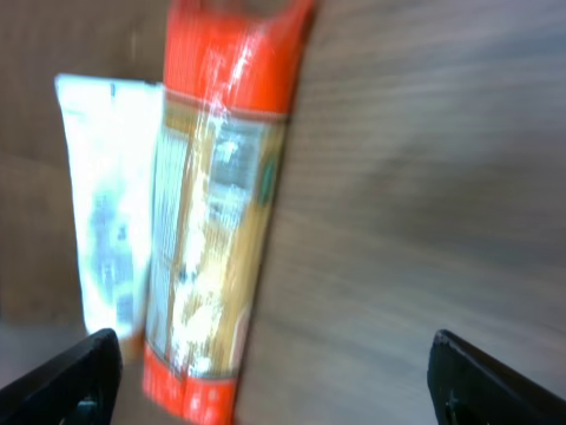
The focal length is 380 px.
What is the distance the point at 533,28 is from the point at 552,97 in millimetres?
30

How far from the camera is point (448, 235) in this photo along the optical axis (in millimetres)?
196

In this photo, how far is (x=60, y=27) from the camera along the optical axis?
0.304 metres

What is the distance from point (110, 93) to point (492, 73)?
225mm

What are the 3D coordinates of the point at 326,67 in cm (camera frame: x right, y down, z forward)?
(2.3, -7.8, 20.7)

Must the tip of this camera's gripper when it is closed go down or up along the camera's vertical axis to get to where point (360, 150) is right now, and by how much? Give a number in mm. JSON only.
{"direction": "up", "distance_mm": 68}

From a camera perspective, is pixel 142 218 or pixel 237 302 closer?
pixel 237 302

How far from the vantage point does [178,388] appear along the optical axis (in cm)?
27.8

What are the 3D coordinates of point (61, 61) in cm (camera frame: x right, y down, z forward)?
(-18.6, -12.6, 31.3)

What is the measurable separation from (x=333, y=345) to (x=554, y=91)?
178 mm

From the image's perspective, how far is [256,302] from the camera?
26.7 centimetres

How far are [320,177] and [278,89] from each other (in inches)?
2.16

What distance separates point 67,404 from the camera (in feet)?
0.236

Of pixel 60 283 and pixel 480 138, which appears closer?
pixel 480 138

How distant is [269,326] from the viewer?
0.873ft

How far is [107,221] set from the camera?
0.871 feet

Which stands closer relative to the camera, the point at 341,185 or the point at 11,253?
the point at 341,185

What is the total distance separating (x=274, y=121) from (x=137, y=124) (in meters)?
0.104

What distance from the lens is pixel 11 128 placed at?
37.2cm

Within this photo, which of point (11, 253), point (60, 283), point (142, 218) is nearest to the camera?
point (142, 218)

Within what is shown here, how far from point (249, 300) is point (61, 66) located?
0.251 meters

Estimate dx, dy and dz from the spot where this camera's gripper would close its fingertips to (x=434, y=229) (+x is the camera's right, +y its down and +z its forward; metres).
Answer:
(0.081, -0.026, 0.104)

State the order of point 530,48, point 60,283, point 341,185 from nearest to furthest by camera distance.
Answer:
point 530,48, point 341,185, point 60,283

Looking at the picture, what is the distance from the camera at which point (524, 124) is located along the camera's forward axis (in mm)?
171

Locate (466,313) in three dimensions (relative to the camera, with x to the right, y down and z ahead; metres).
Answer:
(0.095, 0.052, 0.200)

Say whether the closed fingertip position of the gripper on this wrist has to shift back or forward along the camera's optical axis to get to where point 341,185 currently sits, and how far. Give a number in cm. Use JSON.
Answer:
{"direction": "forward", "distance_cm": 12.3}

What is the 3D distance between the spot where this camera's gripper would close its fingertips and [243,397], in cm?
22.8
